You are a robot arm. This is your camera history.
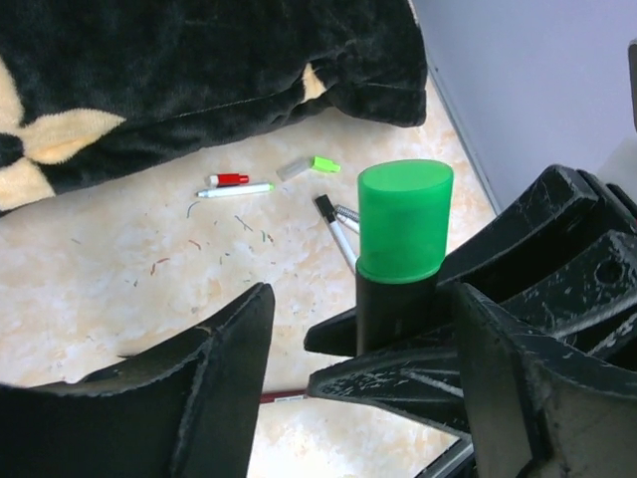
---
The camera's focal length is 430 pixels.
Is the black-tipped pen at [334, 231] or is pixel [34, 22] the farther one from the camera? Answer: The more distant is the black-tipped pen at [334, 231].
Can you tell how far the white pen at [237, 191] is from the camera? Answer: Its depth is about 47.3 cm.
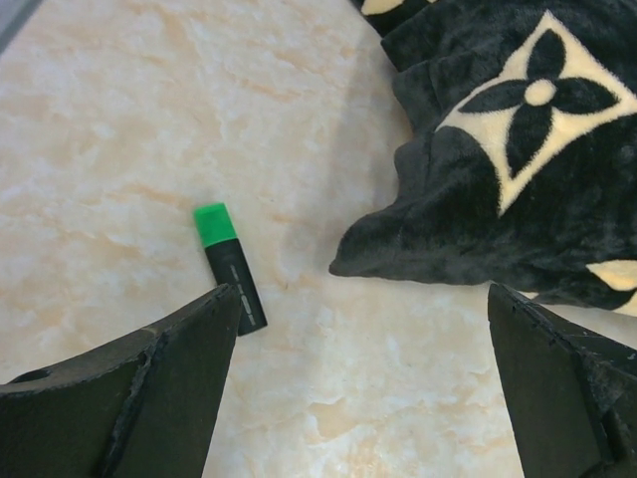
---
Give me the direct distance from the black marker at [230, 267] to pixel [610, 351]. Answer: 28.3 cm or so.
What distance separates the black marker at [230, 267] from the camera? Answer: Maybe 33.6 cm.
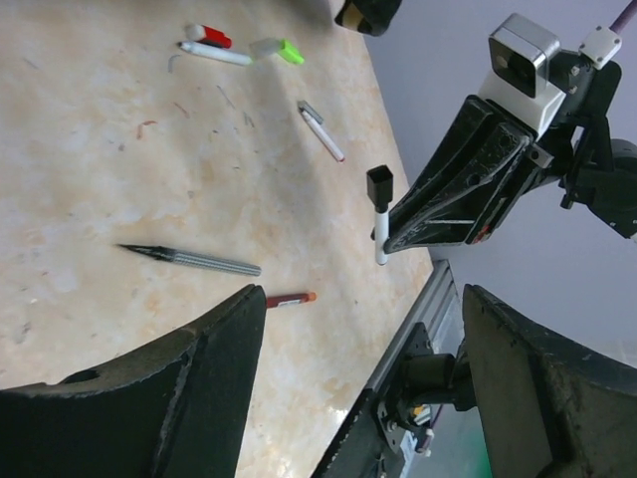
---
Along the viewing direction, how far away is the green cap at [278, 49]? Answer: Approximately 45.1 cm.
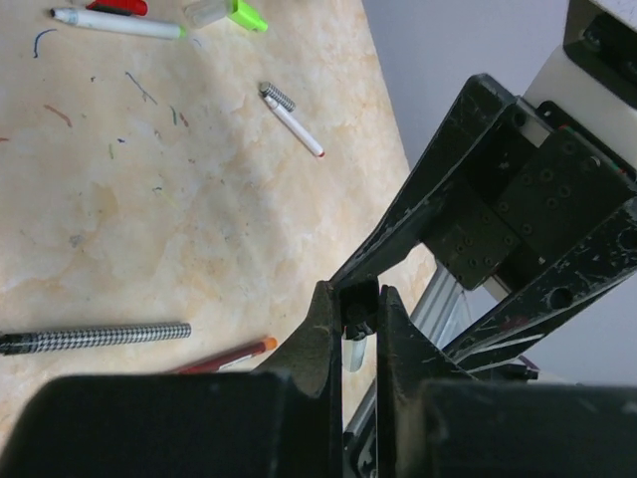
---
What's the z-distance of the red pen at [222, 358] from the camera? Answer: Estimated at 29.4 cm.
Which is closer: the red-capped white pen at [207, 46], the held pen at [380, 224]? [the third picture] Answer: Should be the held pen.
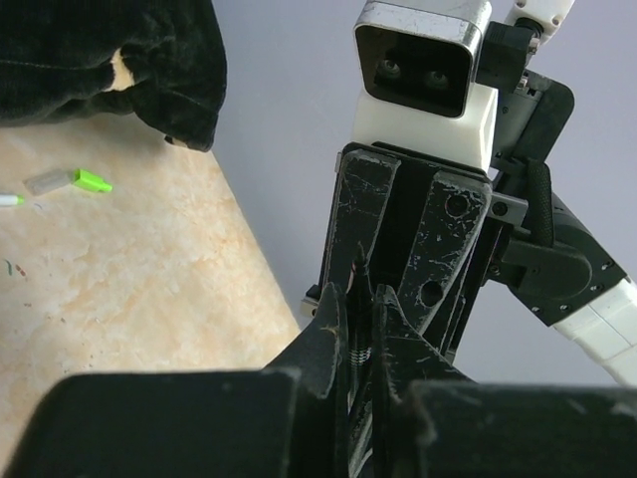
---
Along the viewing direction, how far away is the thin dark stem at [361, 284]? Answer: Close to 13.8 cm.
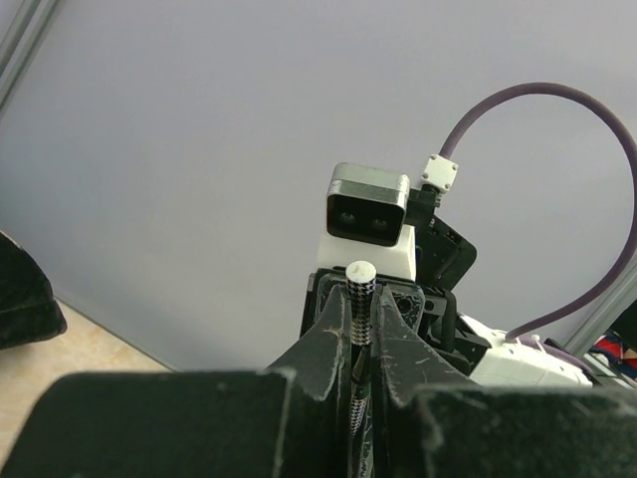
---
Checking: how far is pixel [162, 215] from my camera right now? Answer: Depth: 75.2 cm.
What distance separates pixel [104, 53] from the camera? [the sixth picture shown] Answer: Roughly 70.3 cm from the viewpoint.
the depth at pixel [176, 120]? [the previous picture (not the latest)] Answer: Approximately 42.1 cm.
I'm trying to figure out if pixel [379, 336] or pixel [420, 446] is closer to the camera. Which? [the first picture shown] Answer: Pixel [379, 336], I think.
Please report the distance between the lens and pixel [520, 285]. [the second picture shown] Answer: 34.0 cm, roughly.
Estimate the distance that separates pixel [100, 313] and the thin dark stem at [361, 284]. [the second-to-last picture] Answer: The distance is about 33.4 cm.
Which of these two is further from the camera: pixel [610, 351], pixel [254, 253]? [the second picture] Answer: Pixel [254, 253] is the farther one.
